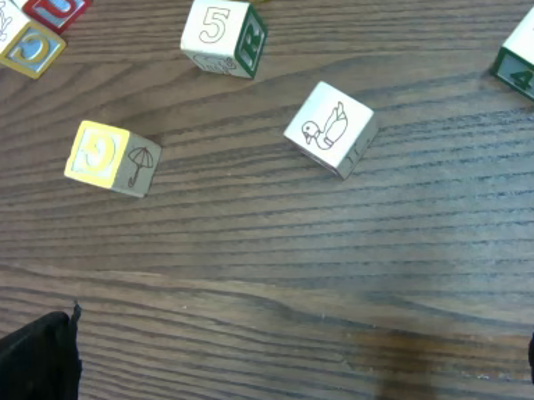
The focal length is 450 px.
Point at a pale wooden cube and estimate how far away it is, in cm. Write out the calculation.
Location: (334, 127)
Edges: (313, 159), (352, 100)
Size in pixels = sqrt((352 - 313)**2 + (159 - 100)**2) = 71 px
Physical size ~ 3.1 cm
Distance = focal length * physical size / size in pixels = 450 * 3.1 / 71 = 19.6 cm
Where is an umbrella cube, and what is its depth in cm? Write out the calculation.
Location: (114, 157)
Edges: (105, 188), (122, 129)
Size in pixels = sqrt((122 - 105)**2 + (188 - 129)**2) = 61 px
Physical size ~ 3.0 cm
Distance = focal length * physical size / size in pixels = 450 * 3.0 / 61 = 22.1 cm
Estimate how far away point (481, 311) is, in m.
0.20
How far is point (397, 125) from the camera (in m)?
0.22
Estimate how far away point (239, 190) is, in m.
0.23
